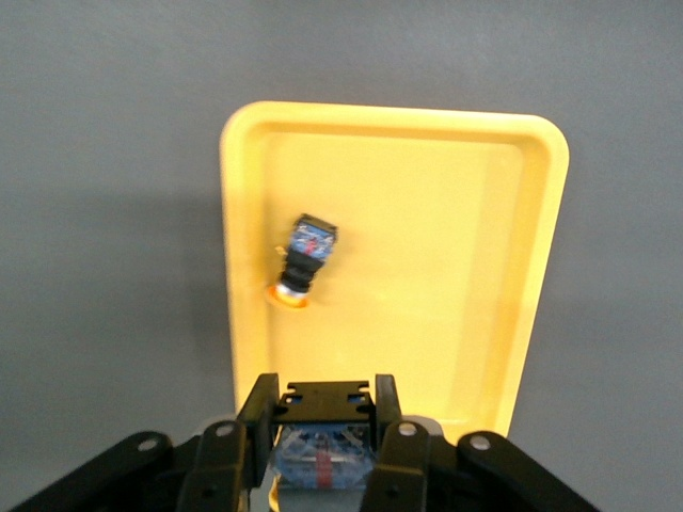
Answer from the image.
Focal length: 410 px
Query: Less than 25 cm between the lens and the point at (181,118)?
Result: no
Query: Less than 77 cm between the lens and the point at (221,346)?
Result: yes
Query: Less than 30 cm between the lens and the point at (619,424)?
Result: no
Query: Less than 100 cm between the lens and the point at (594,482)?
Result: yes
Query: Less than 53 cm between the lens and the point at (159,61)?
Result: yes
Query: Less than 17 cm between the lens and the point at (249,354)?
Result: no
